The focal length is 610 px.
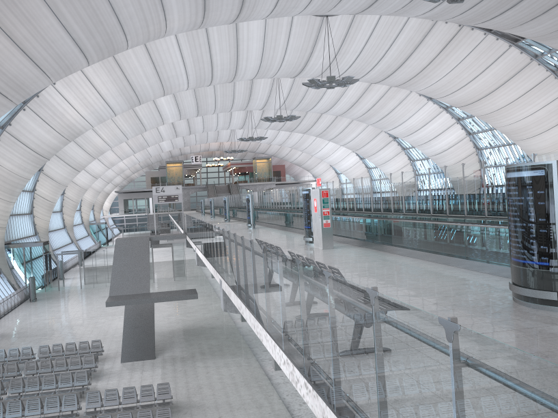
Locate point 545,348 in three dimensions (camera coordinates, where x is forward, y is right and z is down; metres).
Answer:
(5.90, 2.59, 1.36)

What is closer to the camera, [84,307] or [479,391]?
[479,391]

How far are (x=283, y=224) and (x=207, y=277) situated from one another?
82.7ft

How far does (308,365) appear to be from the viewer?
5.29 metres

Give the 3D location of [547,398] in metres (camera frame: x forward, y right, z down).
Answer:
(1.94, 0.86, 0.61)

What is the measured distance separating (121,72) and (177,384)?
88.1 feet

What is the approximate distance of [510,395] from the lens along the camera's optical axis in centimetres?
215

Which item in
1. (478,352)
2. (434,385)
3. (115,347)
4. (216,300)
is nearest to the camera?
(478,352)

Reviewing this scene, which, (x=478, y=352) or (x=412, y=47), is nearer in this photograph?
(x=478, y=352)

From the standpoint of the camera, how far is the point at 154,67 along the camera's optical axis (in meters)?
43.5

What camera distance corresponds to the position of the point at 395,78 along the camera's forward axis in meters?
51.2

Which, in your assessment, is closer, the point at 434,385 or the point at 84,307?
the point at 434,385

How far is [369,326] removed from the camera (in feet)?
11.8

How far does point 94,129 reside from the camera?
60427mm

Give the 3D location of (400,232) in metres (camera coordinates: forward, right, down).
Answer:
(15.32, 3.08, 0.60)

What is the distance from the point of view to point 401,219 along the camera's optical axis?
15137mm

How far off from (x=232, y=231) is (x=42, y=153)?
21.2 meters

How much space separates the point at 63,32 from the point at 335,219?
14890mm

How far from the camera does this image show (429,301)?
8760 millimetres

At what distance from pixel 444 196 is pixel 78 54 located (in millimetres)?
19919

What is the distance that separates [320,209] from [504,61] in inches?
1399

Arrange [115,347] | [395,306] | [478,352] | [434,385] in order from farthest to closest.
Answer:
[115,347] → [395,306] → [434,385] → [478,352]

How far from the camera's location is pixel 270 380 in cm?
2241
